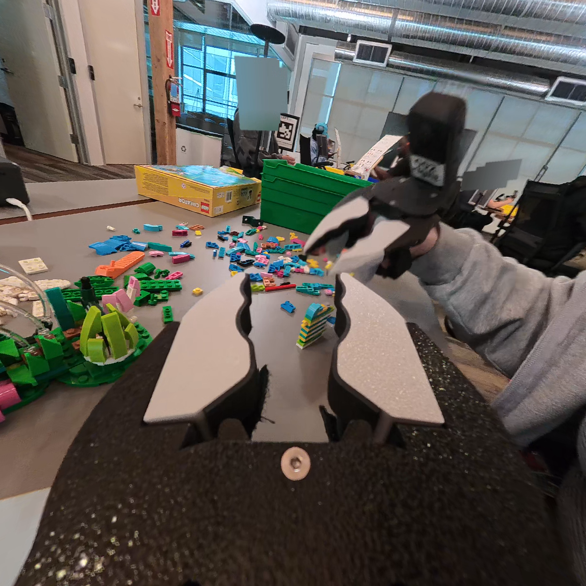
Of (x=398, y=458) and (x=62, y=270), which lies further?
(x=62, y=270)

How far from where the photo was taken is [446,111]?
0.20m

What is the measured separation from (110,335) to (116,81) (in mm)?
5270

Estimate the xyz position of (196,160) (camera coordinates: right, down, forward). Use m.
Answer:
(-1.613, -2.197, 4.092)

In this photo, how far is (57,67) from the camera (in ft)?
9.93

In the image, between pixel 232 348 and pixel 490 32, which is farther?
pixel 490 32

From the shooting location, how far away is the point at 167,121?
9.997 feet

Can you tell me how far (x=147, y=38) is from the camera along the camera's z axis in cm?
385.7

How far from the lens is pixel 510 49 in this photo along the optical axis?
3.67 metres

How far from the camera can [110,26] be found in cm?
332.0

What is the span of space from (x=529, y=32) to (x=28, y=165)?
6845 millimetres

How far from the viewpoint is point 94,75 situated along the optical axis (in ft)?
10.74

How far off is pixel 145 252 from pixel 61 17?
466.6cm

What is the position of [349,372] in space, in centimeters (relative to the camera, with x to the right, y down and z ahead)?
(1.7, 2.4, 7.3)

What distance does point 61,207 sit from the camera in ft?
1.31

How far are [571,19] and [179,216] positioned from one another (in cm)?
538.1

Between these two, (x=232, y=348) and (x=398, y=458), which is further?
(x=232, y=348)

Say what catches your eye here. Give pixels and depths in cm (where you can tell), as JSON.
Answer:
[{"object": "green plant model", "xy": [101, 342], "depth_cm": 15.3}, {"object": "grey tabletop", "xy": [79, 421]}, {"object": "loose bricks", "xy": [269, 257], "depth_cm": 40.6}, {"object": "yellow box", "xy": [196, 190], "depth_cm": 50.6}, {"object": "green bin", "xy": [301, 196], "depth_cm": 52.9}]
